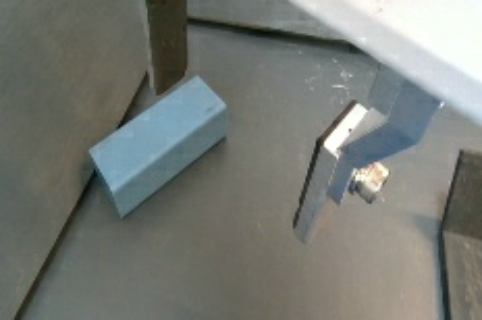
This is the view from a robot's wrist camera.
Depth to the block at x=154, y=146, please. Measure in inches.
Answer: 9.3 in
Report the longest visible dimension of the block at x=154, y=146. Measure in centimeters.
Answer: 10.0 cm
